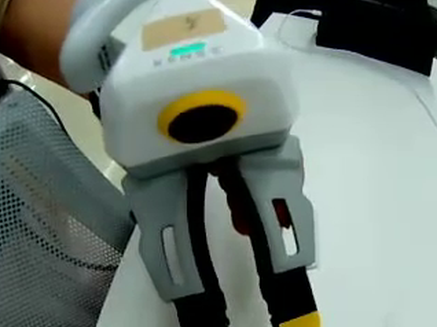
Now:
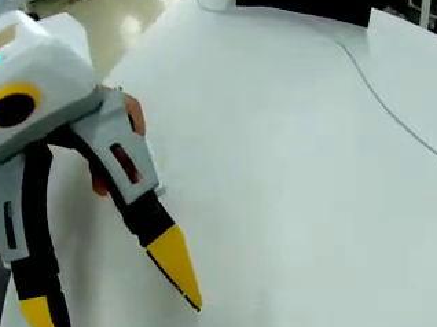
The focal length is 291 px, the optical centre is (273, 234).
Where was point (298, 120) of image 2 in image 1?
[394, 161]
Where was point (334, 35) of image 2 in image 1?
[407, 82]
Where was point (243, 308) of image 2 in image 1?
[369, 324]
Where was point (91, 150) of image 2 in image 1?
moved
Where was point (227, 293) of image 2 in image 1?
[355, 310]
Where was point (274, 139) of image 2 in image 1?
[378, 176]
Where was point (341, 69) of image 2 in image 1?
[417, 116]
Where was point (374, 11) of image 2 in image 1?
[435, 61]
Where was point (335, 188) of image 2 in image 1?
[430, 223]
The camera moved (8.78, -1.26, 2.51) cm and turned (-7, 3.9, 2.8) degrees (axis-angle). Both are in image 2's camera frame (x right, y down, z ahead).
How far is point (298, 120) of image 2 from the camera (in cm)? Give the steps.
In image 1: (394, 161)
Lens distortion: too large to triangulate
Depth by eye ≈ 28.0 cm
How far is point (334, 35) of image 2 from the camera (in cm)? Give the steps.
In image 1: (407, 82)
Lens distortion: too large to triangulate
Depth by eye ≈ 35.9 cm
